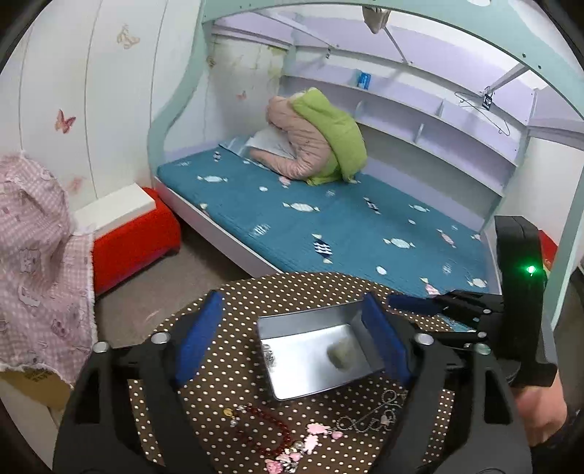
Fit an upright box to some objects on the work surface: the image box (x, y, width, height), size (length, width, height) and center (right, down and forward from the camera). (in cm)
silver metal tray: [257, 301, 126, 100], [14.6, 8.9, 5.6], [4.0, 13.8, 24.3] cm

